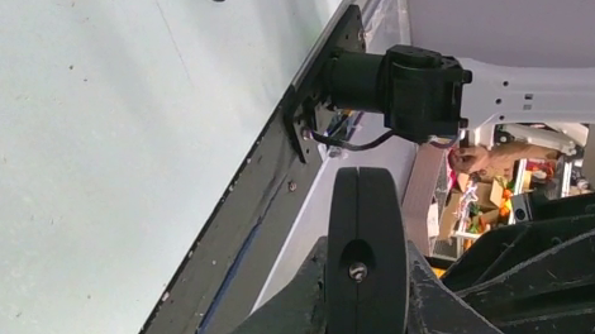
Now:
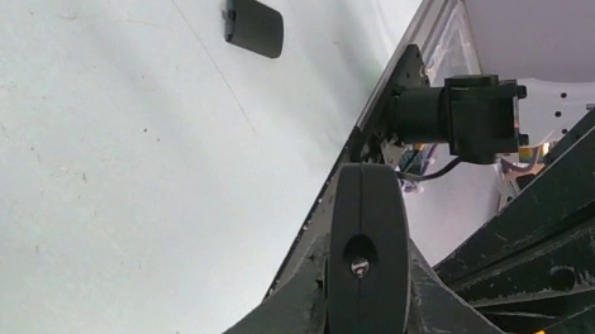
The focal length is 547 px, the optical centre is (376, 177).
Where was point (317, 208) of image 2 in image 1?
[244, 168]
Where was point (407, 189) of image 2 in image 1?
[332, 154]
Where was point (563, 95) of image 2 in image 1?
[505, 83]
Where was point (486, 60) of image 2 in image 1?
[418, 29]
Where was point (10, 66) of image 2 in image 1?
out of view
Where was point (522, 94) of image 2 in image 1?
[467, 79]
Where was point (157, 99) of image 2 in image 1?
[87, 32]
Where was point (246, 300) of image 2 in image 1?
[167, 265]
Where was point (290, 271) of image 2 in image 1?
[215, 236]
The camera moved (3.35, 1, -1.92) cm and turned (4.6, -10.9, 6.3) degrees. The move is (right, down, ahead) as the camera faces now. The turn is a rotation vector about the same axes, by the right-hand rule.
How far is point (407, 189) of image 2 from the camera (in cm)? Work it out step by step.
Match in image 1: (332, 154)
Lens distortion: small
Corrected for the turn = (332, 154) rotated by (-4.6, 10.9, -6.3) degrees = (436, 197)
Parallax in x = 436 - 407 = 29 px
Pixels from centre = 436 - 376 = 60 px
Depth = (focal length * move right - pixels from centre * move ahead) / parallax = (547 * 3.35 - 60 * (-1.92)) / 29 = (1832.45 - (-115.2)) / 29 = 1947.65 / 29 = 67.2 cm
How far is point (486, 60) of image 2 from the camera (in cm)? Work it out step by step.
Match in image 1: (418, 29)
Lens distortion: small
Corrected for the turn = (418, 29) rotated by (-4.6, 10.9, -6.3) degrees = (509, 62)
Parallax in x = 509 - 486 = 23 px
Pixels from centre = 509 - 376 = 133 px
Depth = (focal length * move right - pixels from centre * move ahead) / parallax = (547 * 3.35 - 133 * (-1.92)) / 23 = (1832.45 - (-255.36)) / 23 = 2087.81 / 23 = 90.8 cm
